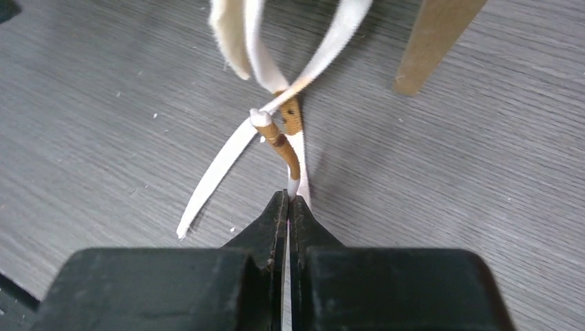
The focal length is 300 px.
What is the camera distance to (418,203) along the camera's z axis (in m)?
0.167

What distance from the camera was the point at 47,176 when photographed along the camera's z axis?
0.229 metres

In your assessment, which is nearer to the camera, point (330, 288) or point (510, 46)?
point (330, 288)

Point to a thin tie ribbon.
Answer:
(279, 140)

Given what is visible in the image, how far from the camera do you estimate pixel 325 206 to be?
0.588 feet

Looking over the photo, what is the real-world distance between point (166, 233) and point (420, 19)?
0.639ft

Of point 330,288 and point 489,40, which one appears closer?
point 330,288

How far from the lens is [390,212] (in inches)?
6.72

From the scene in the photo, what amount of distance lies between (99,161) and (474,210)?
24.8 centimetres

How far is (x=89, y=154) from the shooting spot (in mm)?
219

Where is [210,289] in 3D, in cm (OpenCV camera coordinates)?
(-0.9, 1.3, 3.2)

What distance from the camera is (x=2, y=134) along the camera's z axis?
239 millimetres

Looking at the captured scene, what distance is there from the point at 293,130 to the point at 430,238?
100mm

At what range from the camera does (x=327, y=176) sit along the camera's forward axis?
0.586 ft

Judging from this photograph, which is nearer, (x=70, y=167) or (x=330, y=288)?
(x=330, y=288)

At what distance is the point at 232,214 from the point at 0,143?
0.209m

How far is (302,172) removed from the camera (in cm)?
18.2

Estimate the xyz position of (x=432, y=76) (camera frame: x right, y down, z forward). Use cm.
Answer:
(7.6, -5.0, 16.4)
